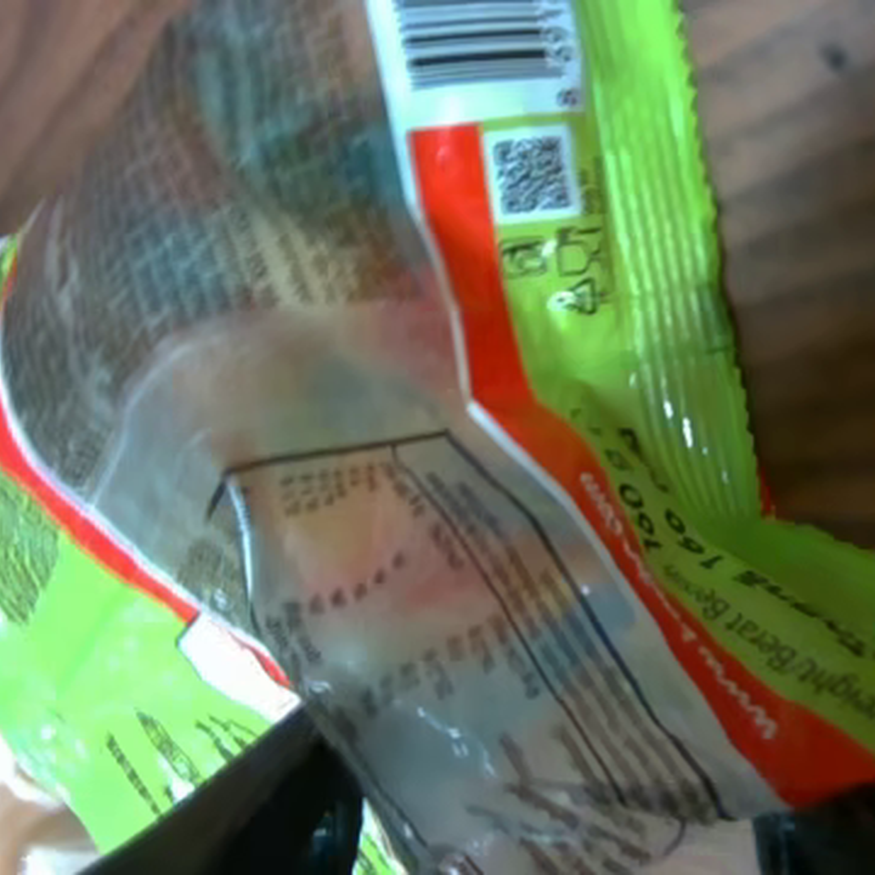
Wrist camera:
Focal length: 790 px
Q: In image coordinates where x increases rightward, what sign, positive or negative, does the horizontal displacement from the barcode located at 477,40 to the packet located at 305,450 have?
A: negative
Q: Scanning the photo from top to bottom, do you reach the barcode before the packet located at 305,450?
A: yes
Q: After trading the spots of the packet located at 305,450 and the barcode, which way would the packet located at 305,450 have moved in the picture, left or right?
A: right
